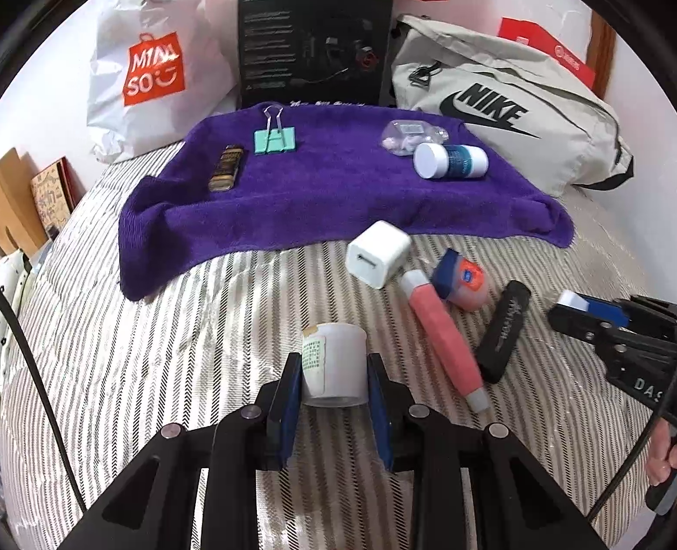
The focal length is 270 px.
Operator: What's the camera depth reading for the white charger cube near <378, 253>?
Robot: Approx. 14.2 cm
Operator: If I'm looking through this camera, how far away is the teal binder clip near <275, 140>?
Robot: Approx. 24.6 cm
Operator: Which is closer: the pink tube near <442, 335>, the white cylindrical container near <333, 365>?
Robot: The white cylindrical container
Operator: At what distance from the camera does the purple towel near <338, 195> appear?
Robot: Approx. 15.3 cm
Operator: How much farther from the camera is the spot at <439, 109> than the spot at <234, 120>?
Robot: Approx. 5.0 cm
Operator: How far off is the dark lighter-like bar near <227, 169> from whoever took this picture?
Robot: Approx. 21.2 cm
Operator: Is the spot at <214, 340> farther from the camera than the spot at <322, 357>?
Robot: Yes
